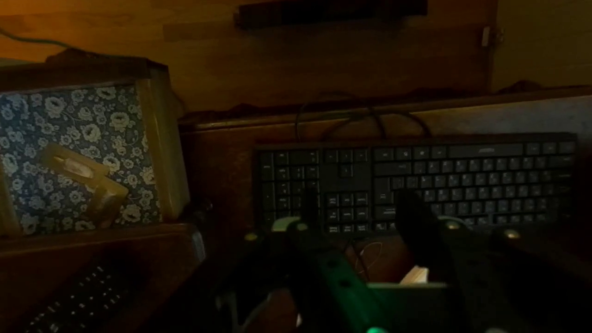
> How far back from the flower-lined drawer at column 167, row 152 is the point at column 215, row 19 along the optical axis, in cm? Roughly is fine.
87 centimetres
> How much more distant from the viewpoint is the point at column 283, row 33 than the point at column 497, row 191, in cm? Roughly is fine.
82 centimetres
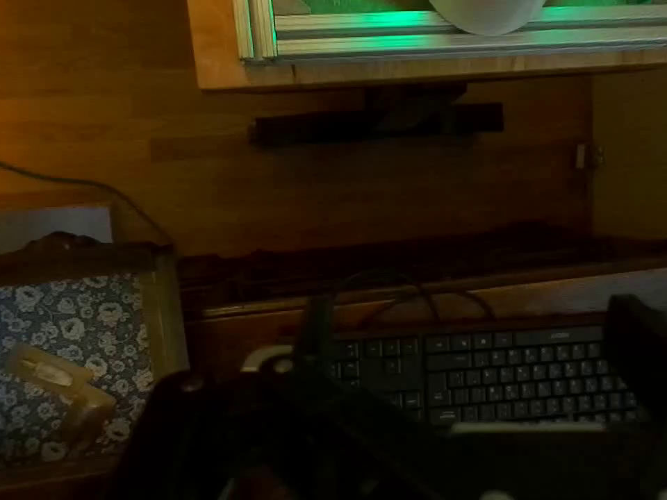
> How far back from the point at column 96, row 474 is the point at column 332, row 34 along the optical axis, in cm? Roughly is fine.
10 centimetres
